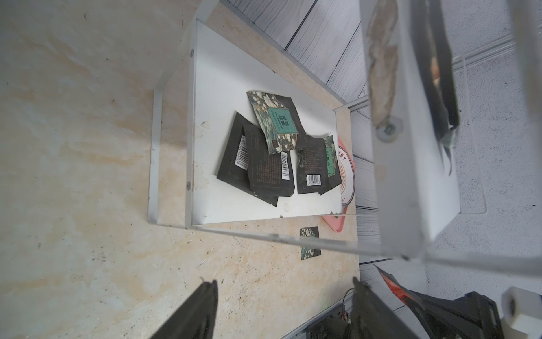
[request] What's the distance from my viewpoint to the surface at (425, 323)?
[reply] Around 26.2cm
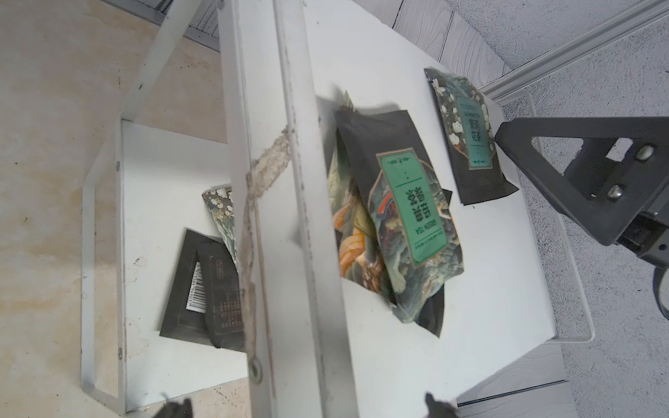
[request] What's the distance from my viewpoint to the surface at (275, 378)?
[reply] Around 9.8cm
